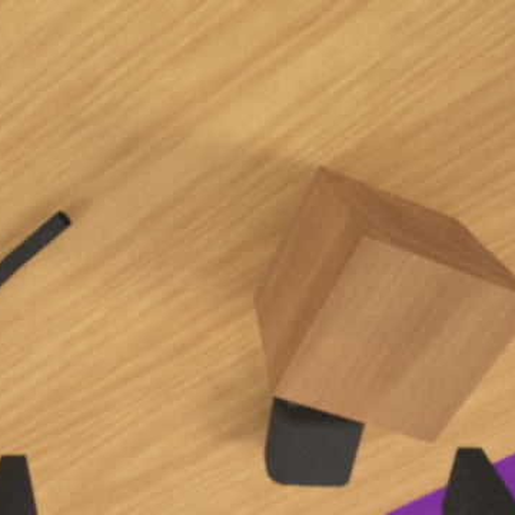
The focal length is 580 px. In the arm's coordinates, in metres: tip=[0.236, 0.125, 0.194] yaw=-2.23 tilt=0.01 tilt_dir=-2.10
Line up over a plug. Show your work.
Plug: pixel (309, 445)
Spot straight below the gripper: (220, 276)
Gap right in the image ≈ 0.036 m
Gap up in the image ≈ -0.067 m
Image right, in the arm's axes = (cos(yaw), sin(yaw)) = (cos(-2.23), sin(-2.23)) = (-0.612, -0.790)
Image up, in the arm's axes = (-sin(yaw), cos(yaw)) = (0.790, -0.612)
Move = gap right × image right + gap up × image up = 0.036 × (-0.612, -0.790) + (-0.067) × (0.790, -0.612) = (-0.075, 0.013) m
Target = tip + move = (0.236, 0.125) + (-0.075, 0.013) = (0.161, 0.138) m
Length of the move = √((-0.075)² + 0.013²) = 0.076 m
Lined up already (within 0.02 m)? 0.076 ≥ 0.02, so no
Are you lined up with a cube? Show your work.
Cube: pixel (384, 309)
Spot straight below the gripper: (220, 276)
Gap right in the image ≈ 0.043 m
Gap up in the image ≈ 0.021 m (as if seen from straight overhead; perspective puts the point's pixel below the landing spot)
Image right, in the arm's axes = (cos(yaw), sin(yaw)) = (cos(-2.23), sin(-2.23)) = (-0.612, -0.790)
Image up, in the arm's axes = (-sin(yaw), cos(yaw)) = (0.790, -0.612)
Move = gap right × image right + gap up × image up = 0.043 × (-0.612, -0.790) + 0.021 × (0.790, -0.612) = (-0.010, -0.047) m
Target = tip + move = (0.236, 0.125) + (-0.010, -0.047) = (0.226, 0.078) m
Length of the move = √((-0.010)² + (-0.047)²) = 0.048 m
Lined up (within 0.02 m)? 0.048 ≥ 0.02, so no
